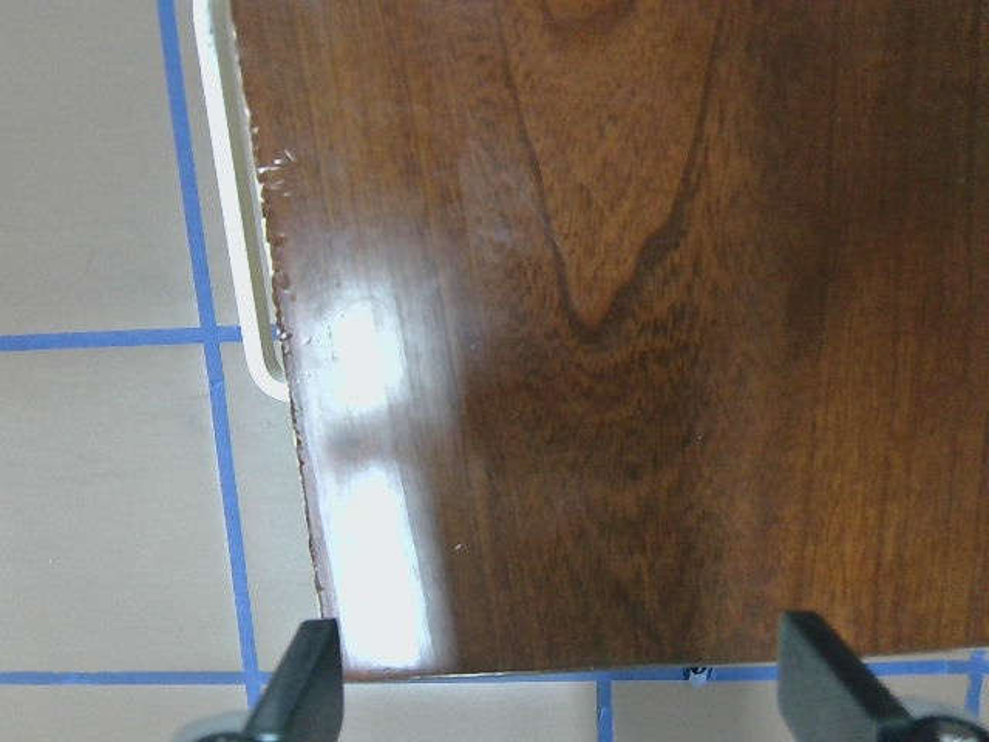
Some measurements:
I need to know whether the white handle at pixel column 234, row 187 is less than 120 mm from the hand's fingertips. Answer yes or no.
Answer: no
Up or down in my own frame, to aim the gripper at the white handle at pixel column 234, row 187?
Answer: up
